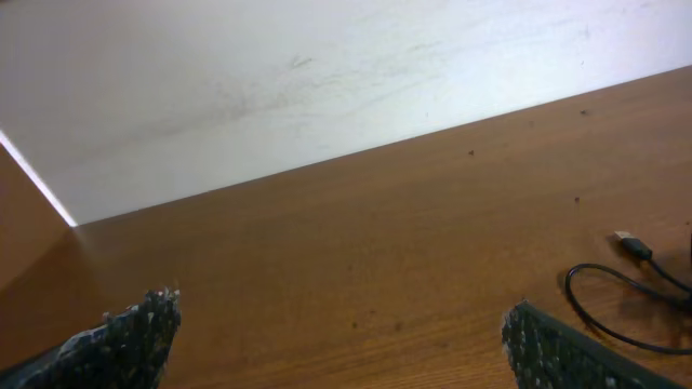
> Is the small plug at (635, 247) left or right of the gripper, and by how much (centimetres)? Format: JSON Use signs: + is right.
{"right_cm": 24.6}
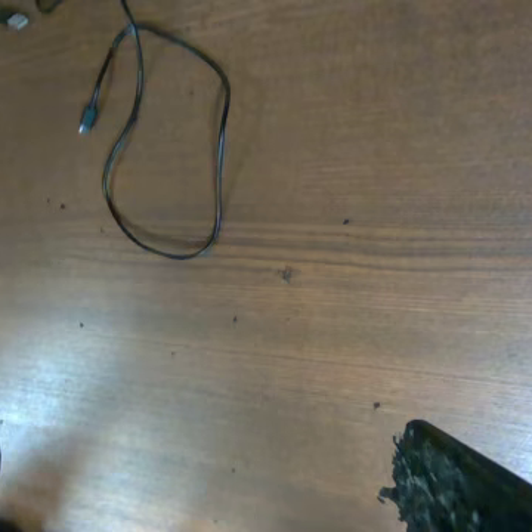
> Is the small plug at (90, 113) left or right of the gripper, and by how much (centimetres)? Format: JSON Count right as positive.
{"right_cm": -9.4}
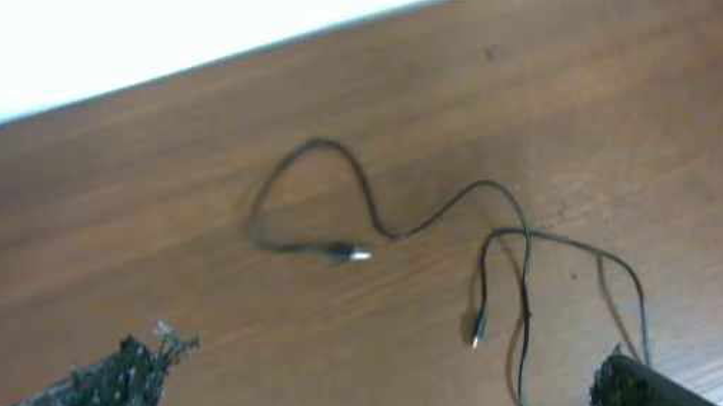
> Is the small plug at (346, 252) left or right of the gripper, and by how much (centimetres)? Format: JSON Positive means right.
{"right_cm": -3.2}
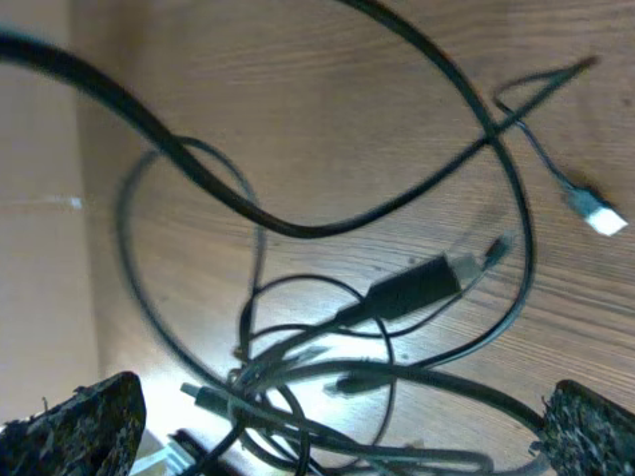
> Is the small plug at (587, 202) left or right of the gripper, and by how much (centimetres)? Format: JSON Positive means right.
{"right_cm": 13.4}
